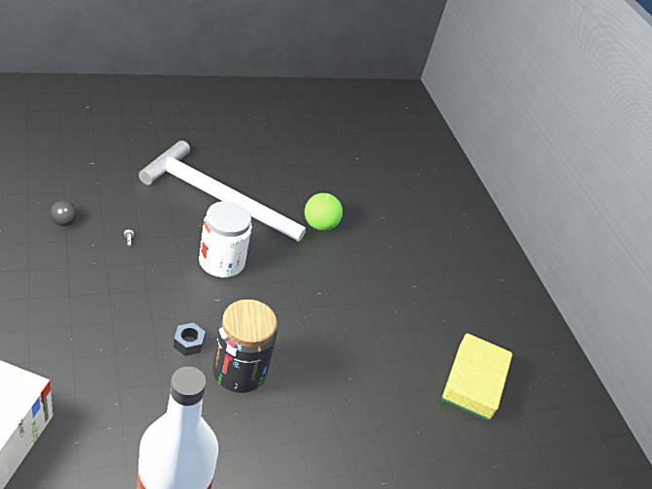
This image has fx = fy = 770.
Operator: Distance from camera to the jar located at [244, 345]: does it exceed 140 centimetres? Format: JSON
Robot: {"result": false}
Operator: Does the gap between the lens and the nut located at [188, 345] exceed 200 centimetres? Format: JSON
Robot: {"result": false}
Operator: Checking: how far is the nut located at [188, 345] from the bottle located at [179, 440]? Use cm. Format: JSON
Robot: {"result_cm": 34.3}
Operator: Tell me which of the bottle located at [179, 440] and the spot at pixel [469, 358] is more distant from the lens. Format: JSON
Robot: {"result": "spot at pixel [469, 358]"}
